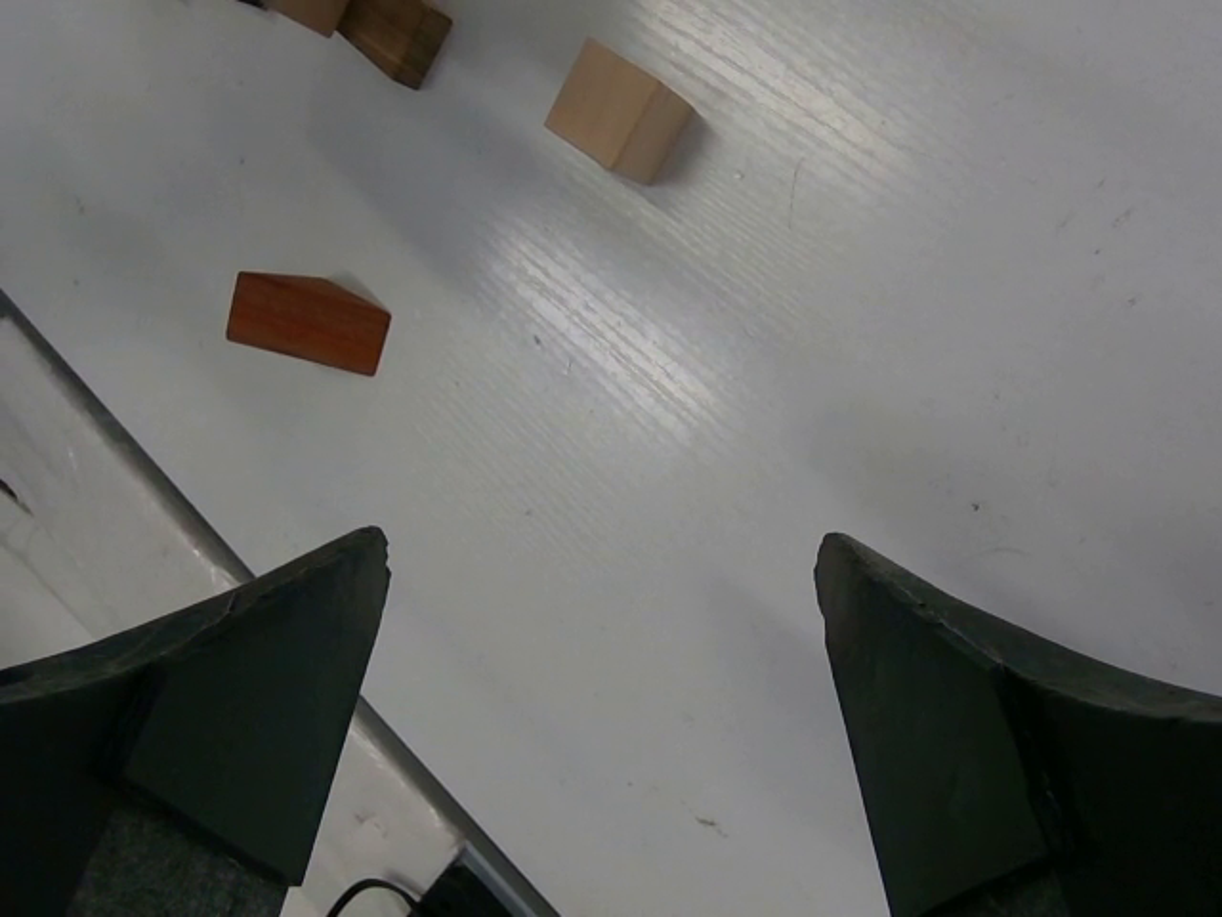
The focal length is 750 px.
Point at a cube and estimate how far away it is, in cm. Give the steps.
Position in the image: (615, 113)
Edge pixels: (564, 83), (674, 148)
Apparent span = sqrt((674 - 564)^2 + (148 - 83)^2) = 128 px
Real span: about 4.0 cm
Depth = focal length * real span / apparent span = 750 * 4.0 / 128 = 23.4 cm
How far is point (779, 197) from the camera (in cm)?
23.8
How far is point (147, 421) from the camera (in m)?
0.40
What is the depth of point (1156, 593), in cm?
20.8
